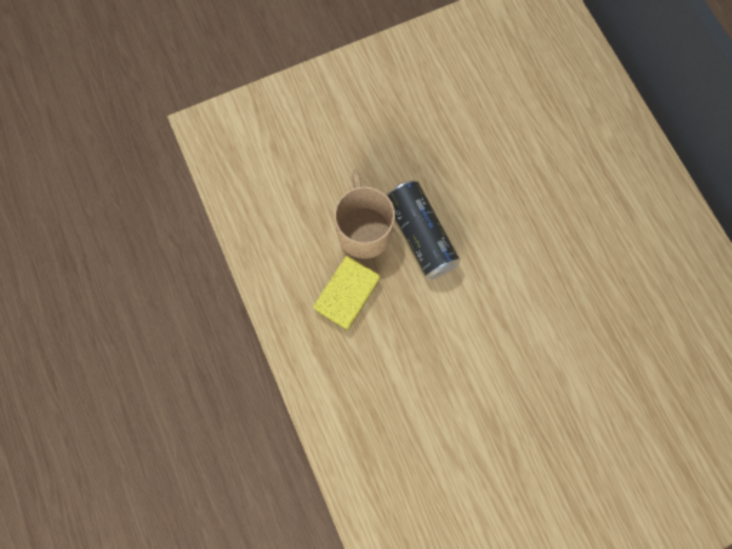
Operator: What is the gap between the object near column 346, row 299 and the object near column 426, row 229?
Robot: Roughly 56 mm
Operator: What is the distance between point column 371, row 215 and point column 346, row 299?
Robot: Roughly 136 mm
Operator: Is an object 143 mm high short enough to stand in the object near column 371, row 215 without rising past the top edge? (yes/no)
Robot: No
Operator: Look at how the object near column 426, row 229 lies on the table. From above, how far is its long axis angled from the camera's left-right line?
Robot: Roughly 64°
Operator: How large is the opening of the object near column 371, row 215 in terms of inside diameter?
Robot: Roughly 75 mm
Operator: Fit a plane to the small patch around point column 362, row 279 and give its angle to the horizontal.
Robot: Roughly 0°
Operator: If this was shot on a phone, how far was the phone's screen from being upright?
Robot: Roughly 76°
